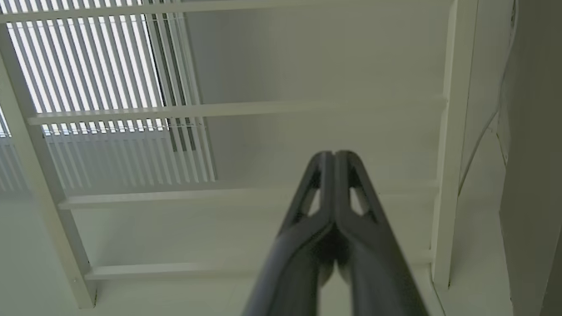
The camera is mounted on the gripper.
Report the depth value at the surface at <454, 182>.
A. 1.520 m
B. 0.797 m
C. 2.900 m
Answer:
B
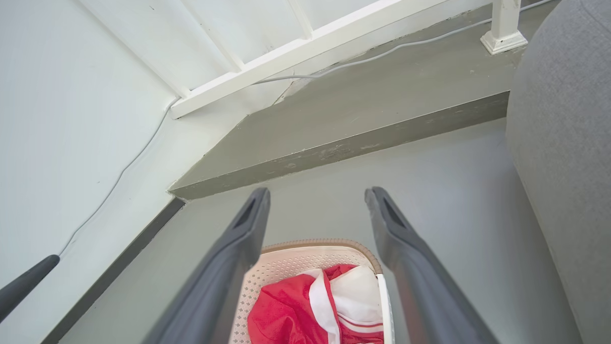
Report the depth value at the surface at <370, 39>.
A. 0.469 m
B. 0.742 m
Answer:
B
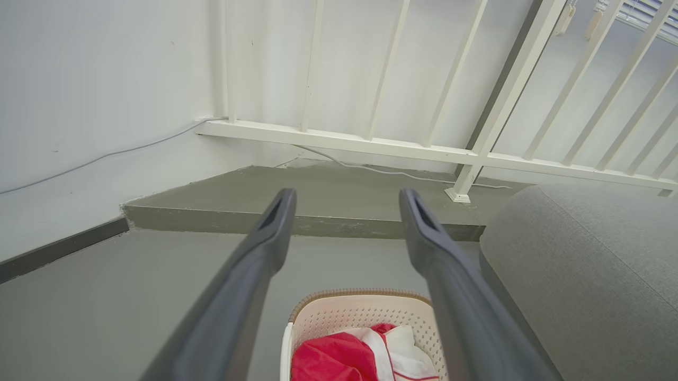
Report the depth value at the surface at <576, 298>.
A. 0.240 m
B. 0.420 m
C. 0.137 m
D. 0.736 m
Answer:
B
